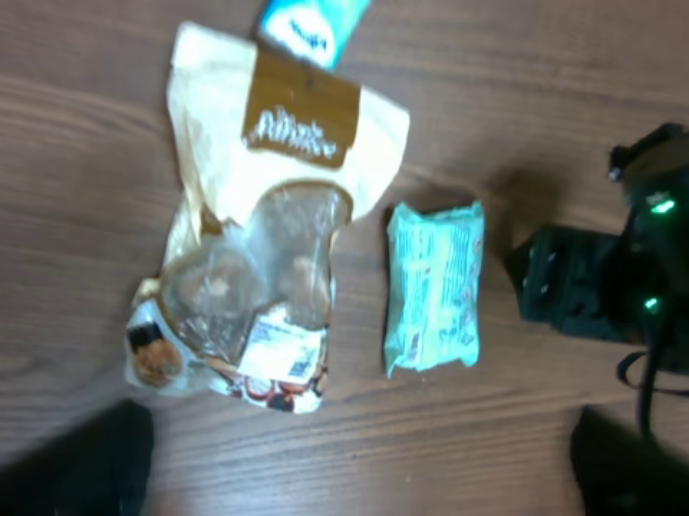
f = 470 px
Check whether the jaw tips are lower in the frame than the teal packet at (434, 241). Yes.
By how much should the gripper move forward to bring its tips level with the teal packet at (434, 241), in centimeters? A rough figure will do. It's 22 cm.
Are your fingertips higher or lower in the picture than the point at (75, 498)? In the picture, the fingertips appear higher than the point at (75, 498).
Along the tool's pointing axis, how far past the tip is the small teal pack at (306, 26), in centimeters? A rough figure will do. 24 cm or so.
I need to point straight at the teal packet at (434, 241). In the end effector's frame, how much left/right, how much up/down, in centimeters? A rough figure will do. The alignment correction needed for the teal packet at (434, 241) in the gripper's own frame is 5 cm right and 6 cm down.
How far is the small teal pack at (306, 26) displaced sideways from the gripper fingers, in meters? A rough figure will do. Roughly 0.03 m left for the small teal pack at (306, 26).
